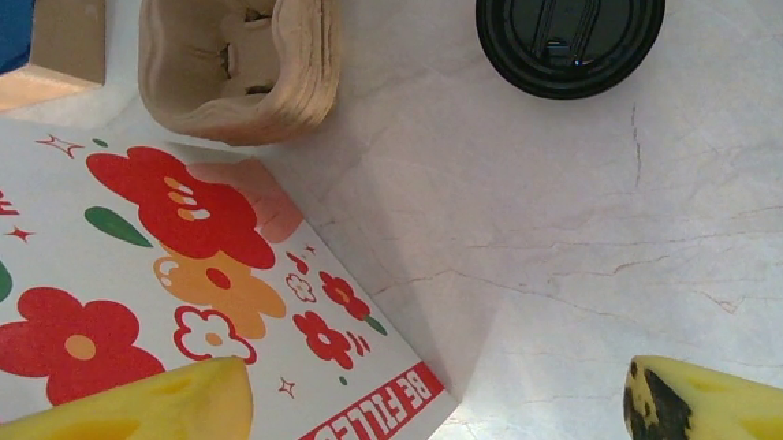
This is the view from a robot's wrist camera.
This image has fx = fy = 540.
The correct sideways move for the gripper to avoid the brown pulp cup carrier is to the right.
The vertical direction in the image that takes the gripper away from the brown pulp cup carrier is down.
